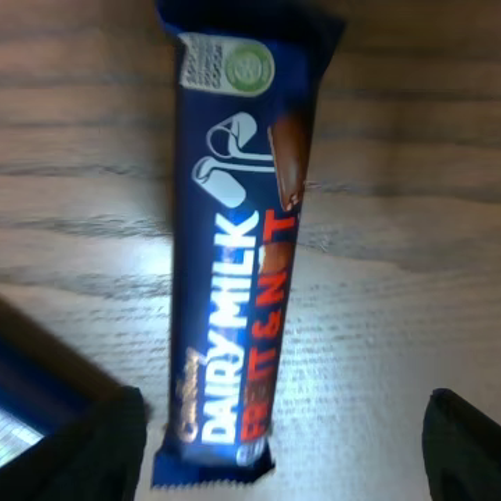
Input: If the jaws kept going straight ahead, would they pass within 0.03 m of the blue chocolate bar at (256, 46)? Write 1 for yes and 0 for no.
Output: 0
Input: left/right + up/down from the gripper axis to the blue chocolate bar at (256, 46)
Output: left: 0.004 m, up: 0.069 m
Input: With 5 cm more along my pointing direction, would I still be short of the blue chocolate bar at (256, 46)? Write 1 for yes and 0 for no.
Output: 0
